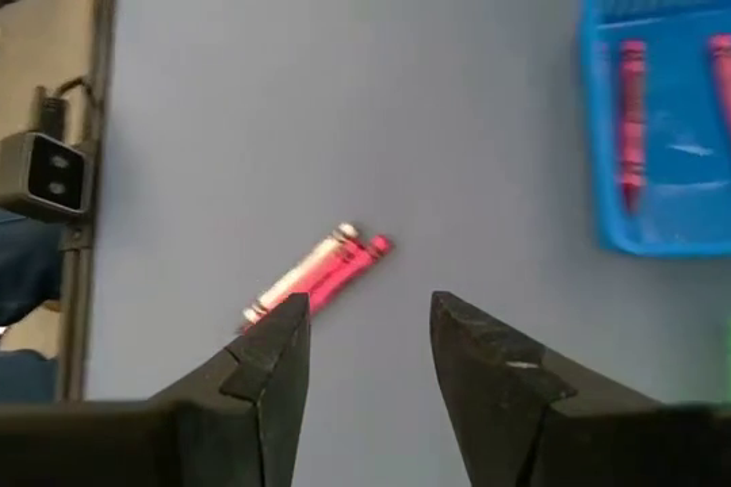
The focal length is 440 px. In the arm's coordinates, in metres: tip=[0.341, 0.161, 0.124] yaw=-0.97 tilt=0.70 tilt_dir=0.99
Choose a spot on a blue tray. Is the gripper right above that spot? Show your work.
Blue tray: at (697, 218)
Spot straight below the gripper: (425, 343)
Gap right in the picture ≈ 0.128 m
Gap up in the picture ≈ 0.054 m
Picture right, in the arm's axes = (cos(yaw), sin(yaw)) = (cos(-0.97), sin(-0.97)) = (0.565, -0.825)
Picture up, in the arm's axes = (-sin(yaw), cos(yaw)) = (0.825, 0.565)
Move = gap right × picture right + gap up × picture up = 0.128 × (0.565, -0.825) + 0.054 × (0.825, 0.565) = (0.117, -0.075) m
Goal = tip + move = (0.341, 0.161) + (0.117, -0.075) = (0.458, 0.086) m
Length of the move = √(0.117² + (-0.075)²) = 0.139 m
Lined up (within 0.02 m)? 0.139 ≥ 0.02, so no
